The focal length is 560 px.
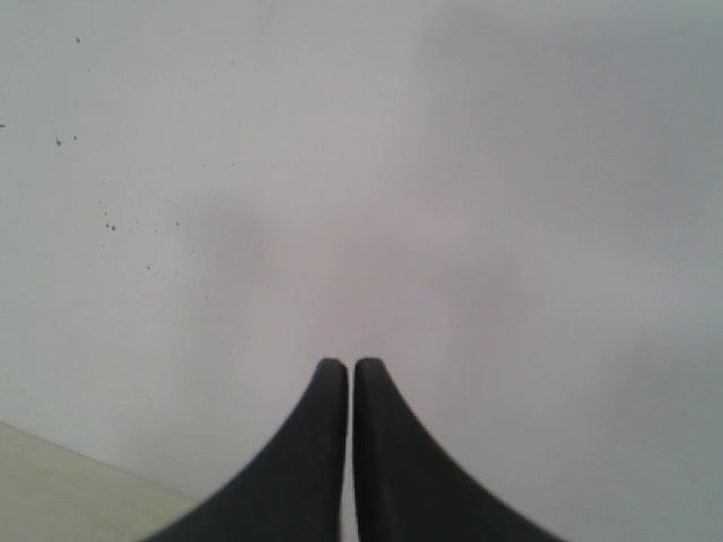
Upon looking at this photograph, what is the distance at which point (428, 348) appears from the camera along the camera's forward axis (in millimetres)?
611

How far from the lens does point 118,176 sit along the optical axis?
69.6 centimetres

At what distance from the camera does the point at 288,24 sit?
2.013 ft

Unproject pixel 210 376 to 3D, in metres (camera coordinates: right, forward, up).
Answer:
(-0.184, 0.690, -0.162)

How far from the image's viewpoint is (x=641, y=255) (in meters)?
0.54

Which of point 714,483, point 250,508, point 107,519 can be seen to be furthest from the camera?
point 107,519

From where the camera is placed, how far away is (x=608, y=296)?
556 mm

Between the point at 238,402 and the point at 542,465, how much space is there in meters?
0.35

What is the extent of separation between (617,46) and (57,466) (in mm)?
818

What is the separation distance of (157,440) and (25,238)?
32.0 centimetres

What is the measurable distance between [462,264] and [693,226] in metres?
0.22

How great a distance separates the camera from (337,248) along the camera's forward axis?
2.058 ft

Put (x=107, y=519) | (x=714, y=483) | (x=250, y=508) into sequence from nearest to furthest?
(x=250, y=508) < (x=714, y=483) < (x=107, y=519)

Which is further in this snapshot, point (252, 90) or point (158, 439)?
point (158, 439)

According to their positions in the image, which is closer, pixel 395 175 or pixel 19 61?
pixel 395 175

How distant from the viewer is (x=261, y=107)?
636 millimetres

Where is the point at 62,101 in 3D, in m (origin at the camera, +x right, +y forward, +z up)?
(-0.375, 0.708, 0.182)

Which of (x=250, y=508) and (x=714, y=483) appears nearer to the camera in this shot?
(x=250, y=508)

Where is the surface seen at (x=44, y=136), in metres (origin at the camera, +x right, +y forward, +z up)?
(-0.404, 0.721, 0.140)

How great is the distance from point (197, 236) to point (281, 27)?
0.856 ft

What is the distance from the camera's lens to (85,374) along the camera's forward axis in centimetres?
75.0

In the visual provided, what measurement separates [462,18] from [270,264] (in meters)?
0.34

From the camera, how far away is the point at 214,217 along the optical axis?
66.6 cm
